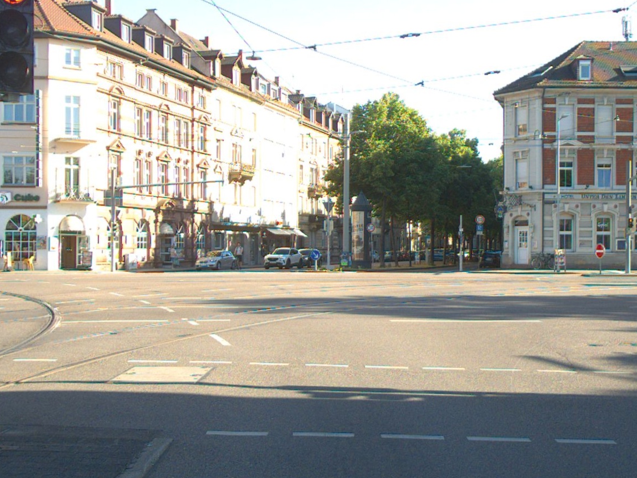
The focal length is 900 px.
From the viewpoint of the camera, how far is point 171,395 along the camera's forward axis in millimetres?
8484

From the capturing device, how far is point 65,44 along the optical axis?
58337 millimetres

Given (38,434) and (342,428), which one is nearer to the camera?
(38,434)

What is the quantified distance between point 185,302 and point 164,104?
49.7m

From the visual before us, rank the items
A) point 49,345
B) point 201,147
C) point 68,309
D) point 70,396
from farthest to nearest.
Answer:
point 201,147, point 68,309, point 49,345, point 70,396

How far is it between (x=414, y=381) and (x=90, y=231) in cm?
5217

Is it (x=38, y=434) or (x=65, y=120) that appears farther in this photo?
(x=65, y=120)

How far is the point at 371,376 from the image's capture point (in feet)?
32.5

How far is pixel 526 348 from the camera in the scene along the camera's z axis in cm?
1268

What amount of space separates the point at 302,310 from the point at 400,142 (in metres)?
50.5

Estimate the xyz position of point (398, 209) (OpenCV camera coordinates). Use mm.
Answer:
(6819, -2365, 76411)

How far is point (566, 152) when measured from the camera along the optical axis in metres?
57.3

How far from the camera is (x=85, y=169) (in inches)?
2324

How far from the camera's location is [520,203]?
58.6 metres

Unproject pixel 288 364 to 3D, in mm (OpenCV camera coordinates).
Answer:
(-360, 1427, 10737)

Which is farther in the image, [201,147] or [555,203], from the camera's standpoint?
[201,147]

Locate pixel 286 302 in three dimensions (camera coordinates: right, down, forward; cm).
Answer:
(-75, 141, 2108)

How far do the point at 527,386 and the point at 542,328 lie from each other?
6.27 meters

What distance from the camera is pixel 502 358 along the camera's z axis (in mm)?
11591

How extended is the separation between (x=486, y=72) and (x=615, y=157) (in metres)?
37.6

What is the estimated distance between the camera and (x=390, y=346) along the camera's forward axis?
41.7 feet

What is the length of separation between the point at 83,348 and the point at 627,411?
23.3ft

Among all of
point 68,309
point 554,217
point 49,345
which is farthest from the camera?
point 554,217
